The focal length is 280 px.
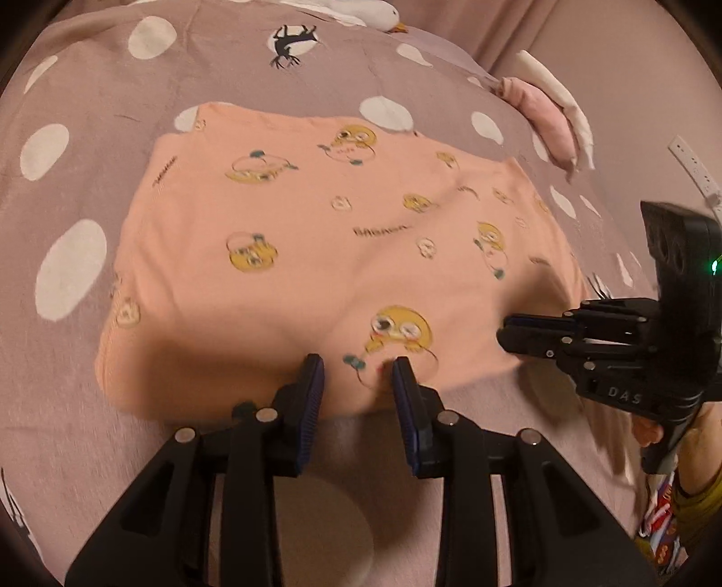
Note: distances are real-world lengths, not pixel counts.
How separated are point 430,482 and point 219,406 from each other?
0.310 ft

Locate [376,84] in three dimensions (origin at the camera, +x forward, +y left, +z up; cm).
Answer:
(28.1, -1.8, 27.3)

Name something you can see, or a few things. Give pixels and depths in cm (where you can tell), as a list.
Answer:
- peach garment [316,253]: 14.3 cm
- mauve bedspread [80,370]
- white plush goose [361,11]

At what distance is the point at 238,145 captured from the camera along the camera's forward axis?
0.168 m

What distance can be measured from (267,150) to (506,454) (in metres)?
0.221

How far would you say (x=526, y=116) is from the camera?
40.4 cm

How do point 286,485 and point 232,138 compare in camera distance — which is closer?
point 286,485

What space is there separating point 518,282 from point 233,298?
190 mm

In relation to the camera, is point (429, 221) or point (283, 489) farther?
point (429, 221)

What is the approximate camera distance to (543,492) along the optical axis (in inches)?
1.73

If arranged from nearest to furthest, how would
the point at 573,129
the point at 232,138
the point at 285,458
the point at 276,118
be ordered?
the point at 285,458 → the point at 232,138 → the point at 276,118 → the point at 573,129

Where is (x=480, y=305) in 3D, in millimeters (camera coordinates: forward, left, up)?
(164, -75, -6)

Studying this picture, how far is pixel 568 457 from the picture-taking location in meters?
0.123

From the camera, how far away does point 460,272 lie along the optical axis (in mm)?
171

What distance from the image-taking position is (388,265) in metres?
0.156

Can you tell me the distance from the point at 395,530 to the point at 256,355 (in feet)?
0.314

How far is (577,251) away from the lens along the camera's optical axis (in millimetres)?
270

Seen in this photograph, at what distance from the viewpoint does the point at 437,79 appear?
12.92 inches
